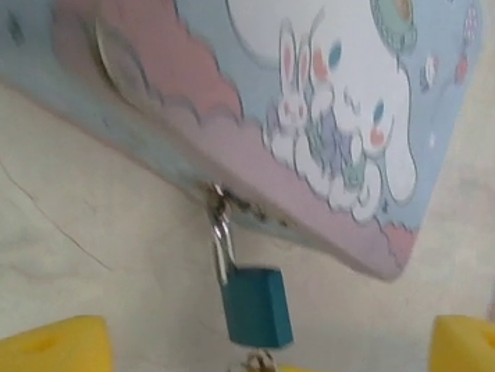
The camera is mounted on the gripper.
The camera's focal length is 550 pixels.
> How far does the small teal padlock sit to either side of the jaws (millimetres)?
5 mm to the left.
> How far ahead of your fingertips is the small teal padlock, counting only the way the gripper faces (millimetres)?
70 mm.
